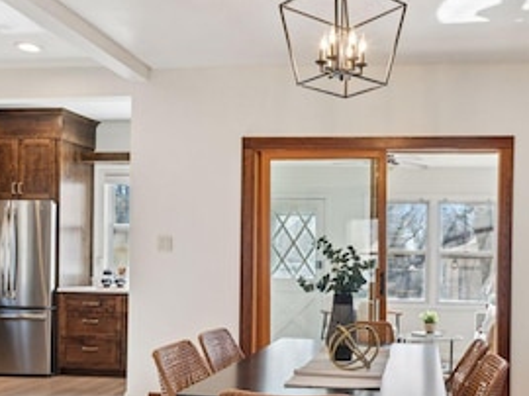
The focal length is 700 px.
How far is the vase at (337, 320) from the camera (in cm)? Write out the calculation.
Edge pixels: (345, 292), (336, 360)
True size ≈ 29.7 cm
Size in pixels = √((345 − 336)² + (360 − 292)²) = 69 px
Distance = focal length × true size / size in pixels = 700 × 29.7 / 69 = 301.3 cm
